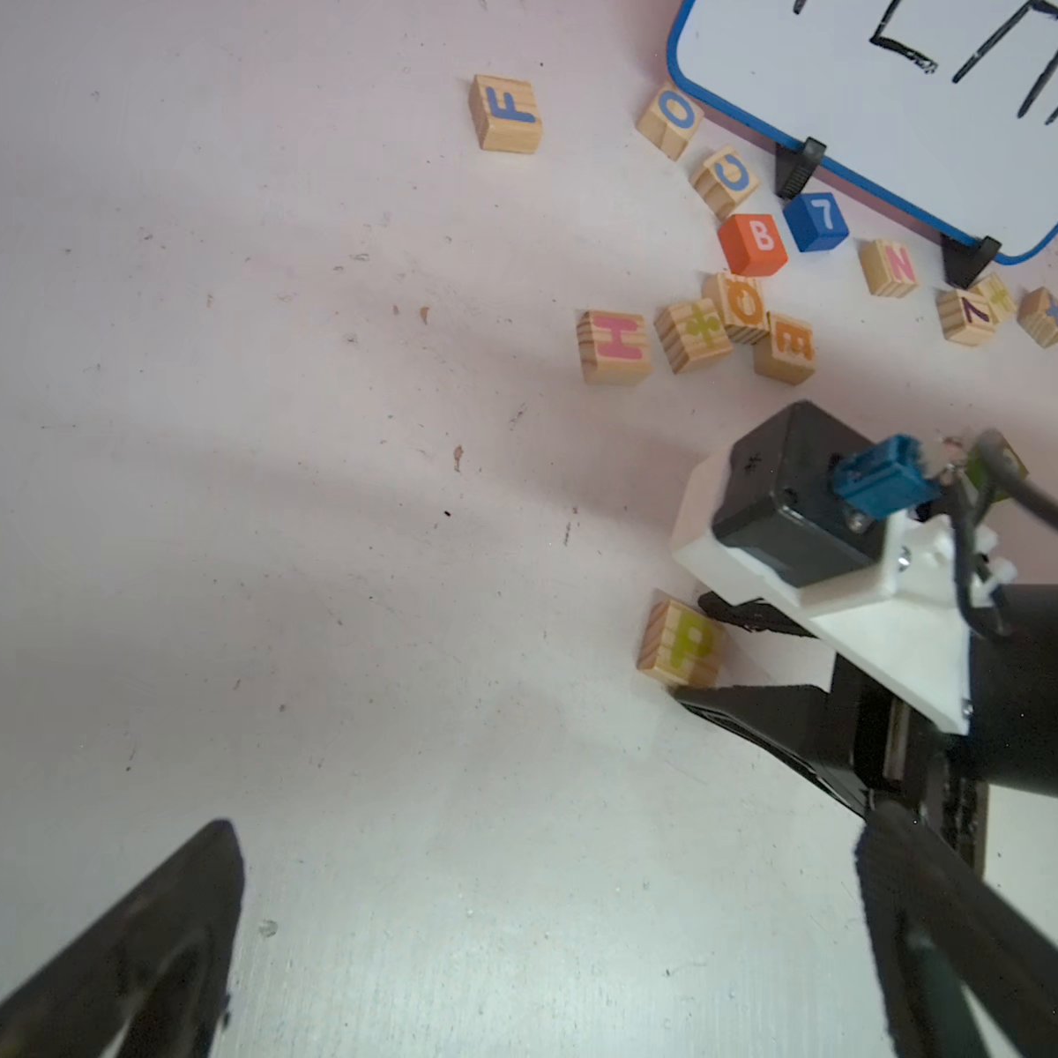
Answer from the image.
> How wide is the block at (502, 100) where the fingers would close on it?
Width-wise, the block at (502, 100) comes in at 3.4 cm.
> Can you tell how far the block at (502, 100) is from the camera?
The block at (502, 100) has a depth from the camera of 28.9 cm.
